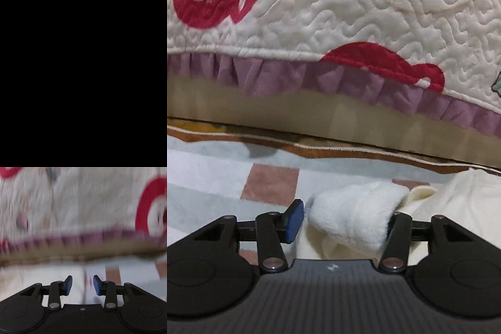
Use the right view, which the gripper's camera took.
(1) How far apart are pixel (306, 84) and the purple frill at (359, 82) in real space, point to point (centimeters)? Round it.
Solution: 7
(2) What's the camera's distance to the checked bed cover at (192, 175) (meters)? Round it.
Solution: 0.23
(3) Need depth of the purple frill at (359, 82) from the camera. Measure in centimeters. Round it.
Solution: 26
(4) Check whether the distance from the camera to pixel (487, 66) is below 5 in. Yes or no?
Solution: no
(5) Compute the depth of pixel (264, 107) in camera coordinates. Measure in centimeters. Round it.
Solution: 29
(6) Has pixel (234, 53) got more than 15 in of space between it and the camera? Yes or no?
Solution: no
